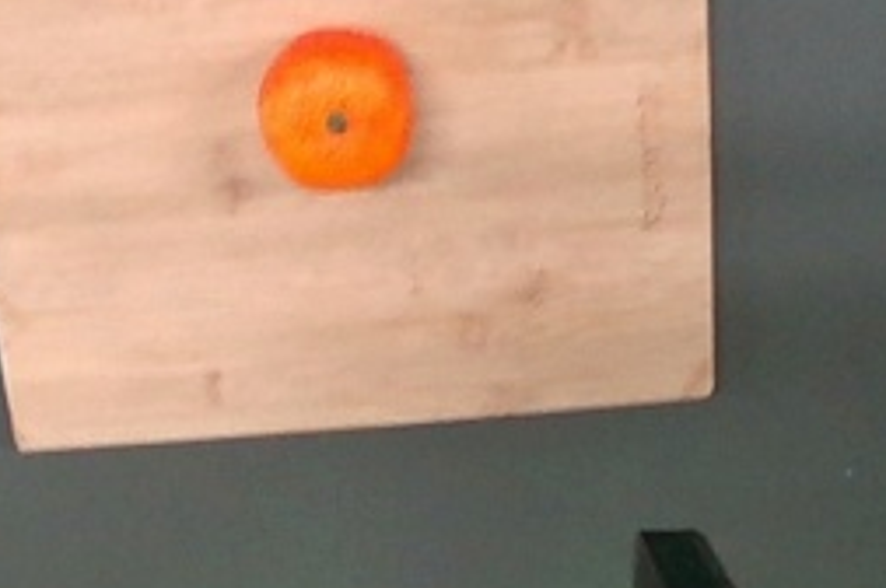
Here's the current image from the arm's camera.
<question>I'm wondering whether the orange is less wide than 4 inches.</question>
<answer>yep</answer>
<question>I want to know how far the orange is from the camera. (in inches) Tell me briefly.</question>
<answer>Depth: 21.2 inches.</answer>
